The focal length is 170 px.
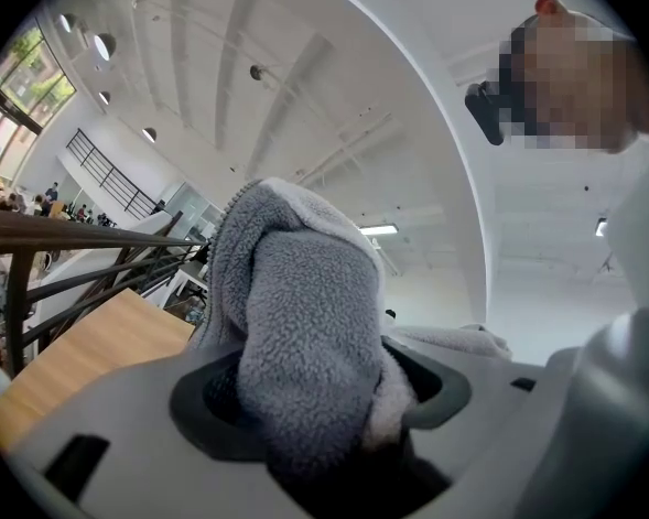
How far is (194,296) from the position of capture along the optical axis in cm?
277.0

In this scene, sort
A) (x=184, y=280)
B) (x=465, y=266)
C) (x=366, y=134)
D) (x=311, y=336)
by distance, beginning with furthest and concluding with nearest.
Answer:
1. (x=184, y=280)
2. (x=366, y=134)
3. (x=465, y=266)
4. (x=311, y=336)

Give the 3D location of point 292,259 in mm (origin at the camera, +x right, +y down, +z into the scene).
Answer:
(-15, 0, 78)

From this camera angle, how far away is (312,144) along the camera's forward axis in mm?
2597

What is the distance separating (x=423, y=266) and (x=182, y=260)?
184.11 inches

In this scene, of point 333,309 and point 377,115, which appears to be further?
point 377,115

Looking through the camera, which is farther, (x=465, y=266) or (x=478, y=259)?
(x=465, y=266)

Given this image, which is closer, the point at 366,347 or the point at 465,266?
the point at 366,347

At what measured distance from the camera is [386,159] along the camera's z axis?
2.12 metres

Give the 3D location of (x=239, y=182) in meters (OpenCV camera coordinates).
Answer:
(-2.818, -2.562, 4.886)

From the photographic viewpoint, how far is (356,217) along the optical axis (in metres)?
3.82

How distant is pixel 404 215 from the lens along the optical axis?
2822mm

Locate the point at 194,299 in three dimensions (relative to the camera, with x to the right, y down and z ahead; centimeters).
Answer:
(-251.5, 77.0, 270.2)

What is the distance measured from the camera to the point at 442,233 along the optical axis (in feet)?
8.49

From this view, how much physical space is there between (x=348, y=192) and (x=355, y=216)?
0.73 m

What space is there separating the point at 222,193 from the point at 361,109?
4989 mm

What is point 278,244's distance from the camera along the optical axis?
8.1 centimetres

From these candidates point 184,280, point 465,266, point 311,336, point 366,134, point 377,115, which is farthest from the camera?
point 184,280

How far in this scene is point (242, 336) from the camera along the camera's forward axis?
85 millimetres

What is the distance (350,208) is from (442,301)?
8.865 feet

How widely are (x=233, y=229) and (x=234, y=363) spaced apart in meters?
0.07

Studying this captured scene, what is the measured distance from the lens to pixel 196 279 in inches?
67.07

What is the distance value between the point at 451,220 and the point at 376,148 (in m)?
1.74
